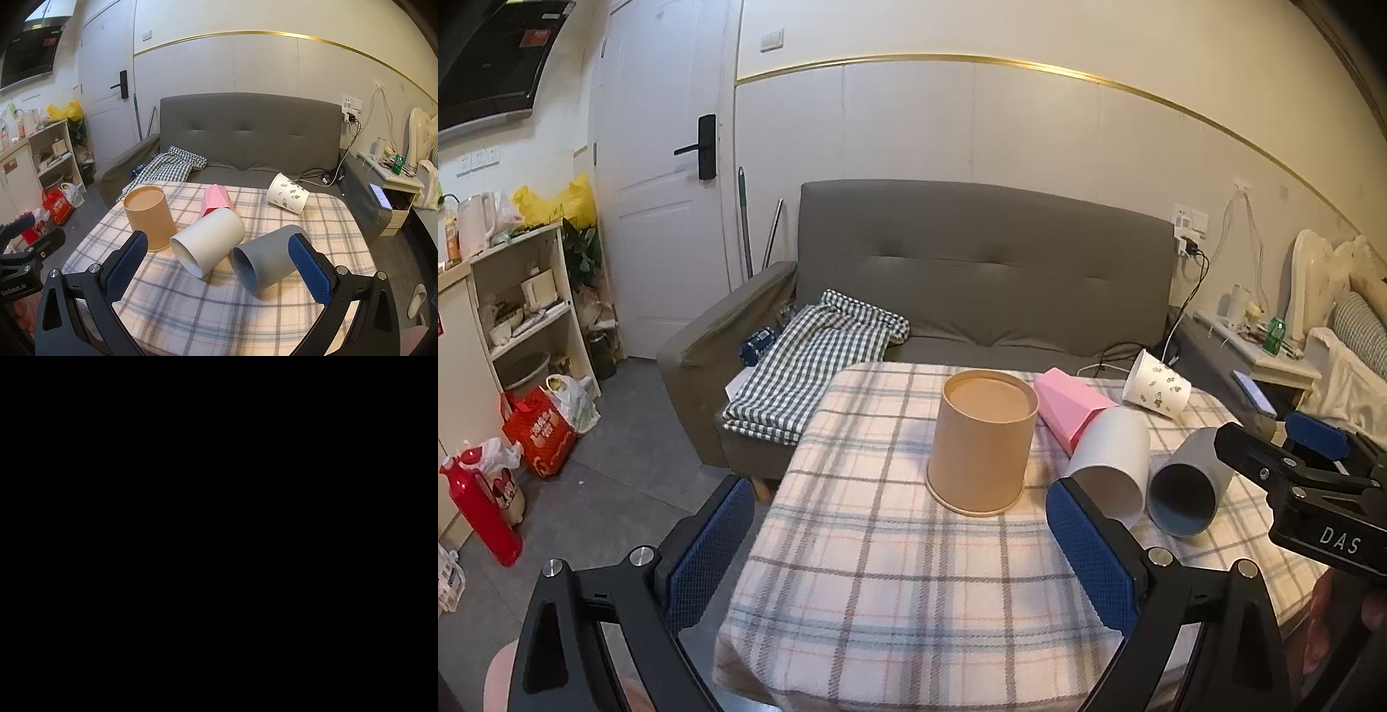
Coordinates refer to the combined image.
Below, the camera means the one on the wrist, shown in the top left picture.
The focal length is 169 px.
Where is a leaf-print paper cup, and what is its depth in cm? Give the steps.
Pixel: (287, 192)
Opposite edges: (282, 208), (293, 181)
Span in the image = sqrt((293 - 282)^2 + (208 - 181)^2) = 29 px
Real span: about 6.0 cm
Distance = focal length * real span / span in the image = 169 * 6.0 / 29 = 35.0 cm
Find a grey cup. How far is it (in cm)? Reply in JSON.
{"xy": [267, 257], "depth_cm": 17.9}
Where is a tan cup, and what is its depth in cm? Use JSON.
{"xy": [150, 216], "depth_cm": 24.0}
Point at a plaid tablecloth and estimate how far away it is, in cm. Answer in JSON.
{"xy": [219, 306], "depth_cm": 18.0}
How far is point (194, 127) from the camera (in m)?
0.993
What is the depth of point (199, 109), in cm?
94.5
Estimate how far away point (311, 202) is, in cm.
37.2
